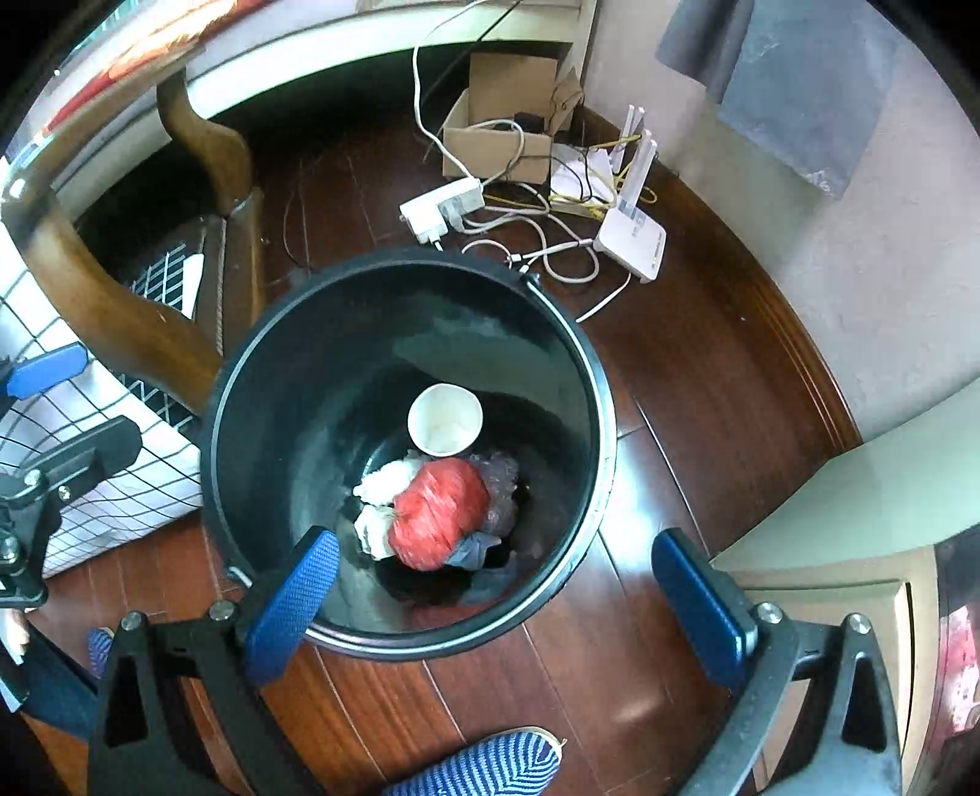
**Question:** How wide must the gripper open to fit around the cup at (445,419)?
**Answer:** Around 2.9 inches

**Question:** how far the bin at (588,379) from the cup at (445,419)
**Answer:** Around 7.2 inches

